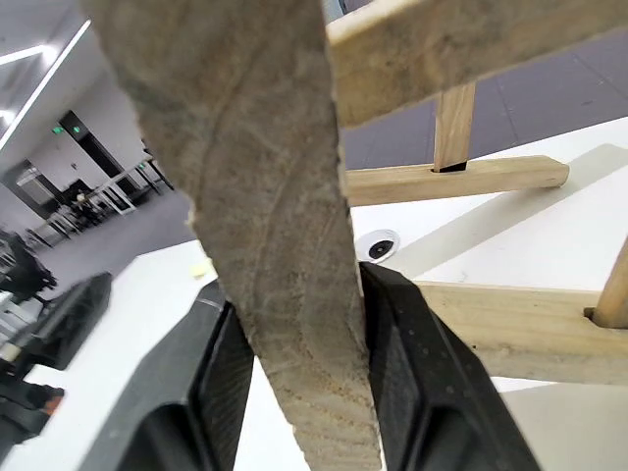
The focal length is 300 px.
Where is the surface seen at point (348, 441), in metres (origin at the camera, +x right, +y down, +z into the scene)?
(0.012, 0.062, 0.098)

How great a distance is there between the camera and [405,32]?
7.4 centimetres

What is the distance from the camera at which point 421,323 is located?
0.062 meters

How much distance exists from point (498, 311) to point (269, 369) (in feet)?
0.338

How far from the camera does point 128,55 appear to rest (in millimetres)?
45

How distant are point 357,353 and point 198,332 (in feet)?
0.128

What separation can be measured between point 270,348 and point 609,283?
0.129 meters

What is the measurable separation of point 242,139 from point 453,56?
0.059 metres

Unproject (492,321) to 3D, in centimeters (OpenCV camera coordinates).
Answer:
(7.4, 2.8, 12.3)

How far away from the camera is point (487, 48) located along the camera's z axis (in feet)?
0.228

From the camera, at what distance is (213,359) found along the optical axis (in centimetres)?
5.9

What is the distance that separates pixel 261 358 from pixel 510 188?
0.280m

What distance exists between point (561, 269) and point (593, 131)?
0.194 metres

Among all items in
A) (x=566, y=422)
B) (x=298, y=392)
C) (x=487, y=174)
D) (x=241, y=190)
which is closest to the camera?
(x=241, y=190)

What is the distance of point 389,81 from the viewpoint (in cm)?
8.2

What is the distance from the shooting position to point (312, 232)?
6.1 centimetres

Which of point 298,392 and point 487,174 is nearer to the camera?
point 298,392

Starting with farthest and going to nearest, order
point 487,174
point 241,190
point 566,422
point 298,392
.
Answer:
1. point 487,174
2. point 566,422
3. point 298,392
4. point 241,190

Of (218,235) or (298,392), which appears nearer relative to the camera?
(218,235)

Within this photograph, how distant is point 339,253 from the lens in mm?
63

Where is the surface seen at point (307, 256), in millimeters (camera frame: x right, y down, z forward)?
(-1, 1, 63)

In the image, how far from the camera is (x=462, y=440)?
0.164 feet
